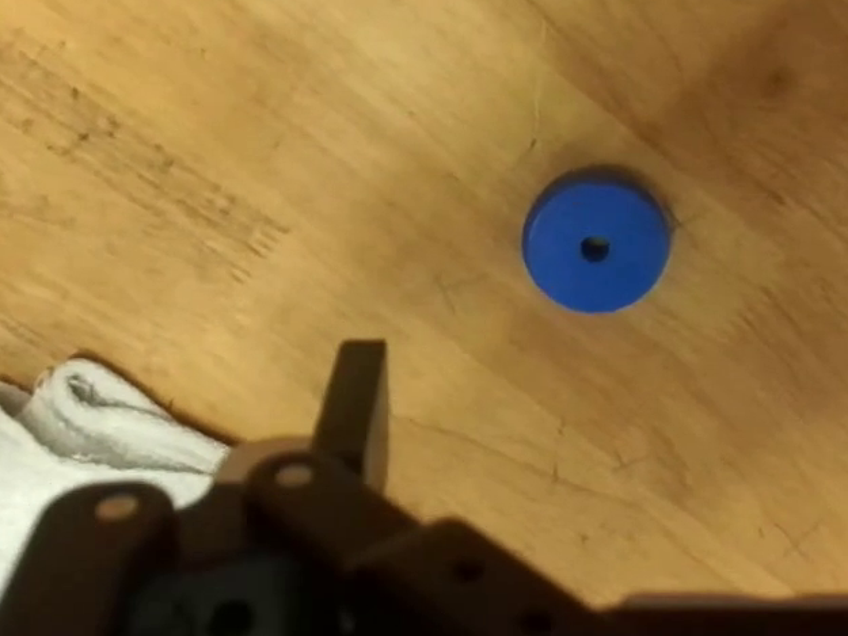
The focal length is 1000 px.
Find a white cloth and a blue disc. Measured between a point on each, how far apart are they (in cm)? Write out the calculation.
White cloth: pixel (68, 435), depth ≈ 28.3 cm
Blue disc: pixel (600, 223), depth ≈ 25.3 cm
Offset across the image ≈ 15.9 cm
Depth offset = 28.3 - 25.3 = 3.0 cm
Distance = √(offset across the image² + depth offset²) = √(15.9² + 3.0²) = 16.2 cm
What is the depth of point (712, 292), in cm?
26.8
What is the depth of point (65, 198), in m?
0.271
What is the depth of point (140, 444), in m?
0.284
